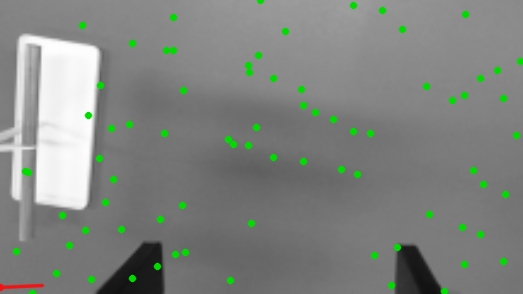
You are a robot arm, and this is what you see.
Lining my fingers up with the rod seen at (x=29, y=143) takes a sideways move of 0.306 m to the left.
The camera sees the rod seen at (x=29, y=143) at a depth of 0.449 m.
